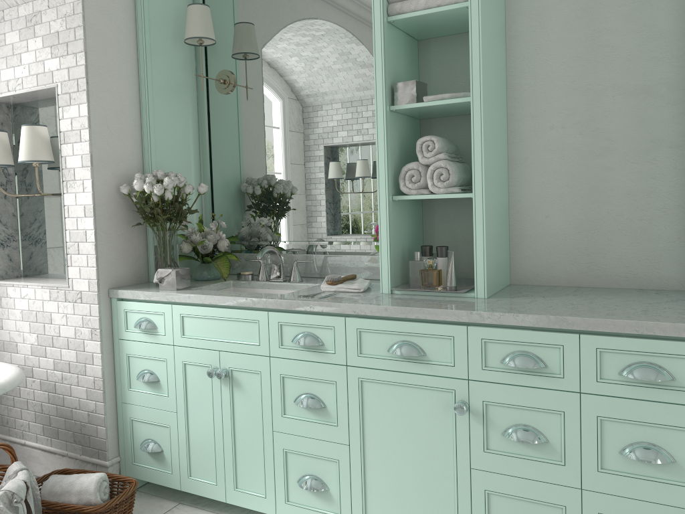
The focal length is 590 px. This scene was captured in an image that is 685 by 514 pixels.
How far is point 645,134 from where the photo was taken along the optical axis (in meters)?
2.60

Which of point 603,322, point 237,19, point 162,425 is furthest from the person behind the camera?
point 237,19

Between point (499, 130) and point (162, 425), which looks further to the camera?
point (162, 425)

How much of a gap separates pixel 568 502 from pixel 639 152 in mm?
1492

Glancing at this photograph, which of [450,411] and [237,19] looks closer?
[450,411]

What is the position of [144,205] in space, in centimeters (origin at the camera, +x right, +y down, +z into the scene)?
(-107, -14, 318)

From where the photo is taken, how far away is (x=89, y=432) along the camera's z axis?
10.7ft

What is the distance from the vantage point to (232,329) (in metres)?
2.85

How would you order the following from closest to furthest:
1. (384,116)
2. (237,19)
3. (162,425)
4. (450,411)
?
1. (450,411)
2. (384,116)
3. (162,425)
4. (237,19)

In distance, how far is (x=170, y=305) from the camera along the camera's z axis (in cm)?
303

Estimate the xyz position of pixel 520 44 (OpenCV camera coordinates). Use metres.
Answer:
(0.85, -0.89, 2.83)

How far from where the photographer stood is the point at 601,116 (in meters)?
2.68

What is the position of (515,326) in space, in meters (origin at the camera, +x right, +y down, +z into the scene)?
(0.65, 0.36, 2.24)

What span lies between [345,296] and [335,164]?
0.91 m

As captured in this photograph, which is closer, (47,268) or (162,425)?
(162,425)

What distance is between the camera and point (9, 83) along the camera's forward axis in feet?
11.2

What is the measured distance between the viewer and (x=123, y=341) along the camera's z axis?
3.21 metres

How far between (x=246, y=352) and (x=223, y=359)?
152mm

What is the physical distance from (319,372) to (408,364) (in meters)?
0.43

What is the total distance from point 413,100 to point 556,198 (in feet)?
2.70

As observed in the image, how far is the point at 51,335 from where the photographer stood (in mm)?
3377

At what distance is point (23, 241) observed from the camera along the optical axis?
3.74m

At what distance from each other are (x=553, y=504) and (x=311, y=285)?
1.55 m
